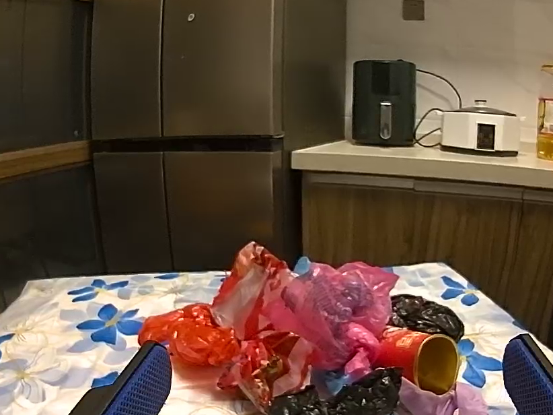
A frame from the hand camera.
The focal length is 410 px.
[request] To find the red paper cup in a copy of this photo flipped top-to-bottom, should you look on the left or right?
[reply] Right.
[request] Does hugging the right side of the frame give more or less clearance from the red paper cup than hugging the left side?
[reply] Less.
